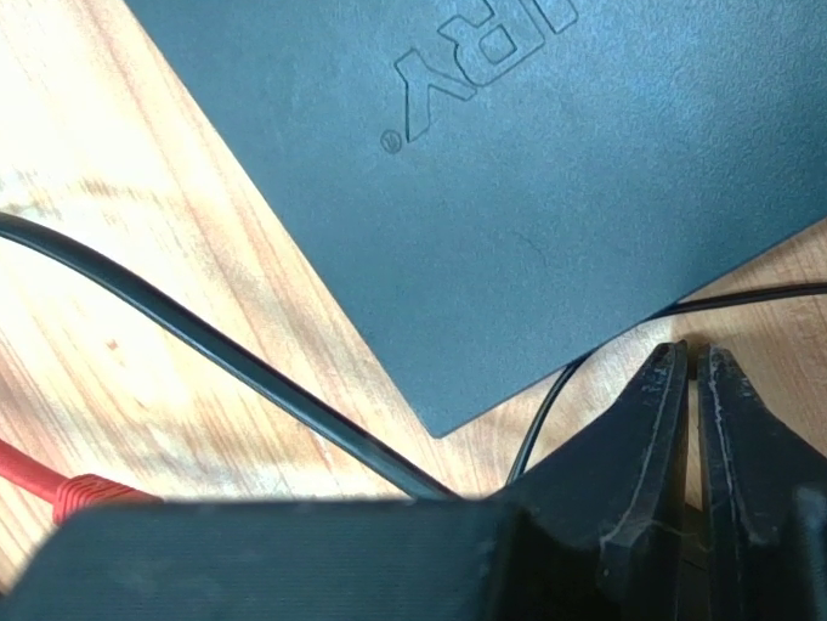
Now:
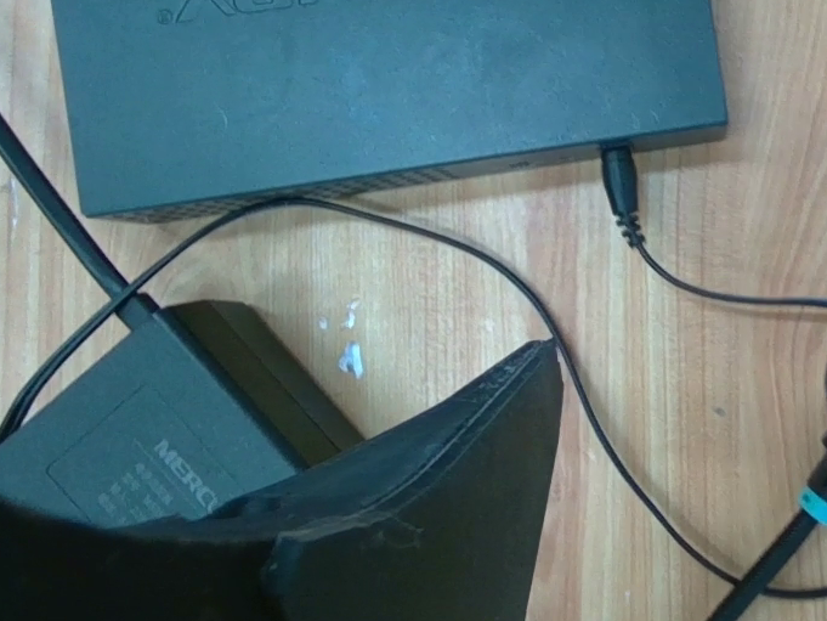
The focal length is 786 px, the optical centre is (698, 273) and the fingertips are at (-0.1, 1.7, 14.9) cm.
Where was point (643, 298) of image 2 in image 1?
out of view
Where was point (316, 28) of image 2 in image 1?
[595, 58]
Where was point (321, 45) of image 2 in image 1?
[614, 81]
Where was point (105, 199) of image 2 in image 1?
[445, 414]
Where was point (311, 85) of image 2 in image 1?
[627, 148]
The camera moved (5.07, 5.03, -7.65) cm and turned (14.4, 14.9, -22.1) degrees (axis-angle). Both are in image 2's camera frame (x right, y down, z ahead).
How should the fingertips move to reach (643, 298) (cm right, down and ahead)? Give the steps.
Same point in image 1: out of view, so can't triangulate
Depth: about 21.6 cm
Right of the camera = (x - centre x) * depth / focal length = (643 - 698) * 21.6 / 786 = -1.5 cm
Down from the camera = (y - centre y) * depth / focal length = (298 - 273) * 21.6 / 786 = 0.7 cm
From the fingertips = (right, down, depth) - fingertips = (-1.5, 0.7, 21.6) - (-0.1, 1.7, 14.9) = (-1.4, -1.0, 6.7) cm
Would closing now pinch that exact spot? no
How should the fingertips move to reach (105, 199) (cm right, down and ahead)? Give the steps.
Same point in image 1: (445, 414)
Lens distortion: small
Corrected for the turn = (445, 414) rotated by (-14.4, -14.9, 22.1) degrees = (81, 487)
Shift in y = 487 - 199 = 288 px
Pixels from centre = 487 - 273 = 214 px
Depth = (focal length * move down - pixels from centre * move ahead) / shift = (786 * 5.03 - 214 * (-7.65)) / 288 = (3953.58 - (-1637.1)) / 288 = 5590.68 / 288 = 19.4 cm
Right of the camera: about -14.8 cm
Down from the camera: about -1.8 cm
From the fingertips = (right, down, depth) - fingertips = (-14.8, -1.8, 19.4) - (-0.1, 1.7, 14.9) = (-14.7, -3.5, 4.5) cm
Would closing now pinch that exact spot? no
